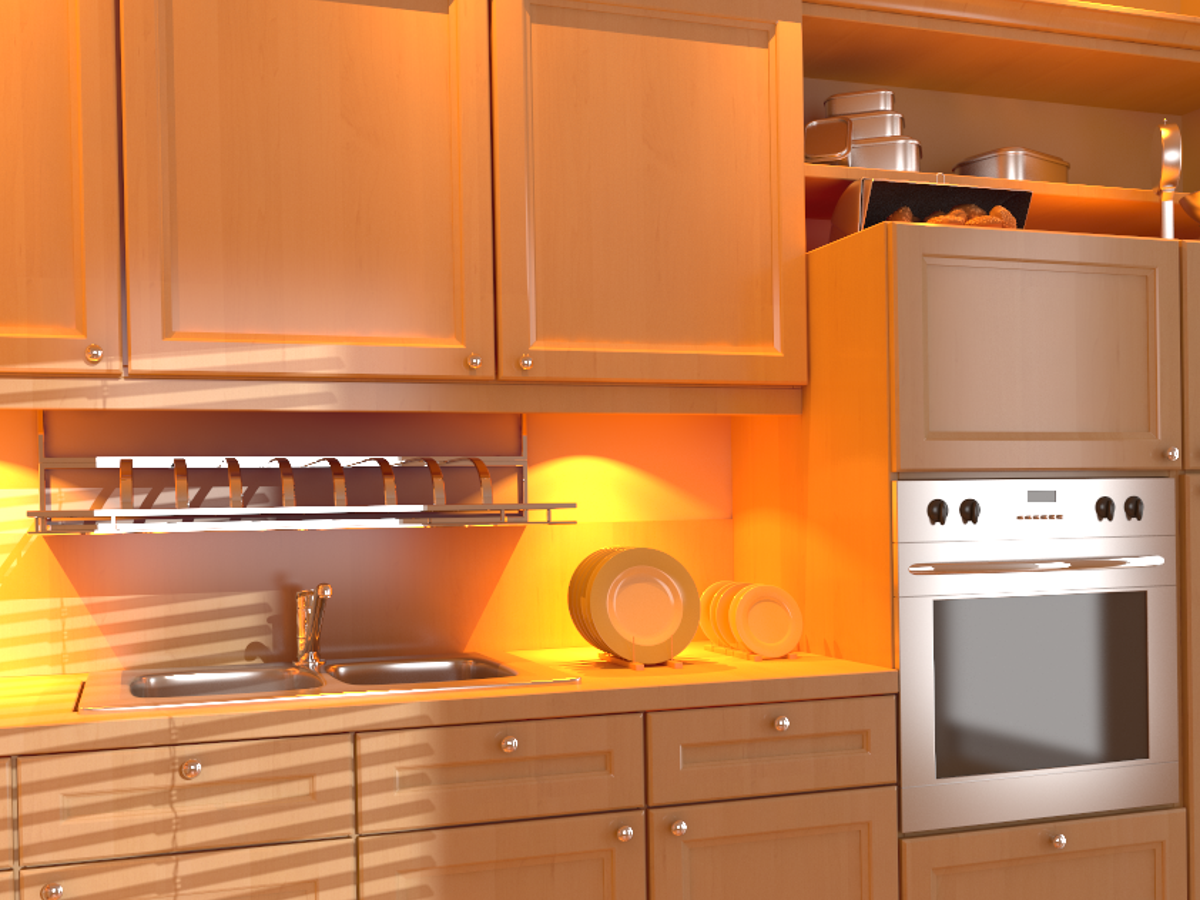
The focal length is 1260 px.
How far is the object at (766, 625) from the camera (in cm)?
227.4
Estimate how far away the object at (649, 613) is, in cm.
220.1
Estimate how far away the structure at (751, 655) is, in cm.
235.5
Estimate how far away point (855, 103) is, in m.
2.56
